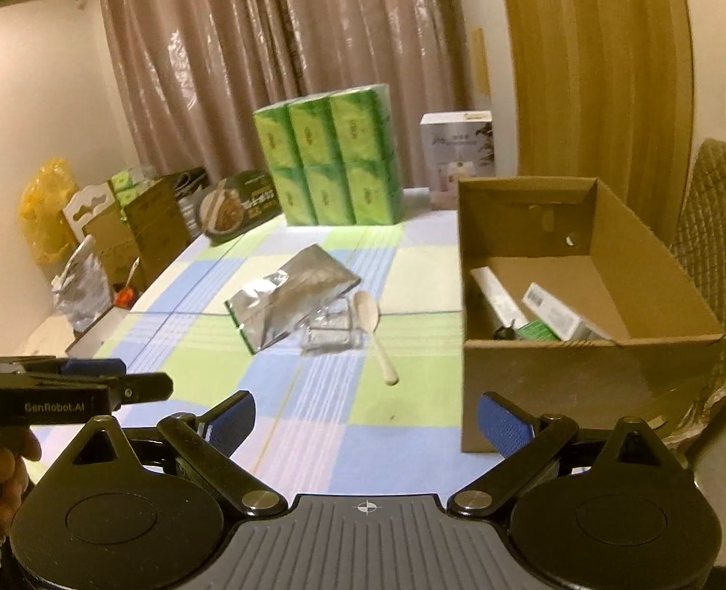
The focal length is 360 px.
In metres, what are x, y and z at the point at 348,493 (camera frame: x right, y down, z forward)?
(-0.012, 0.167, 0.274)

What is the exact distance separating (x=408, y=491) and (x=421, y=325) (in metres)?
0.22

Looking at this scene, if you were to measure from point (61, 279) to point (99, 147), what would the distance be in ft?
3.54

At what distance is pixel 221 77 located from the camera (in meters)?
1.40

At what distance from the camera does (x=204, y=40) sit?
131.1cm

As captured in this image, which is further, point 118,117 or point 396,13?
point 118,117

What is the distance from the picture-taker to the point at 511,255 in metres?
0.52

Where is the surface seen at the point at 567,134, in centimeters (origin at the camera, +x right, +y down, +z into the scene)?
(45.8, -36.5, 66.7)

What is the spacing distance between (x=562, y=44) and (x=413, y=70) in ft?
2.93

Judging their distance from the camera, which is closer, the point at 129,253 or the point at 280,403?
the point at 280,403

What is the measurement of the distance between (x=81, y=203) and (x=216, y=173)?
720mm

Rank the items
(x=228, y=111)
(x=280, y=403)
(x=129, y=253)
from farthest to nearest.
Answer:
(x=228, y=111), (x=129, y=253), (x=280, y=403)

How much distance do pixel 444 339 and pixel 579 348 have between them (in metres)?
0.22

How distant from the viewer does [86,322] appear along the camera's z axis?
3.374 ft

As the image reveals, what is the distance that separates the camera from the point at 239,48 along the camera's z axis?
131.7cm

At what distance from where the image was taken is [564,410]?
0.23 m

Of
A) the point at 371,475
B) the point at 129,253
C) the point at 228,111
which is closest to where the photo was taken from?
the point at 371,475

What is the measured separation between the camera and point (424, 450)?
299 millimetres

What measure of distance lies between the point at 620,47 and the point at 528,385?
2.684 ft

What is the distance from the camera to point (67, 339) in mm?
1089

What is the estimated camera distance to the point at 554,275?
46.7 cm

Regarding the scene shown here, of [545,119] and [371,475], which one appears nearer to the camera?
[371,475]

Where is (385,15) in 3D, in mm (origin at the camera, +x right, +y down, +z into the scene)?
(91, -1189, 1206)
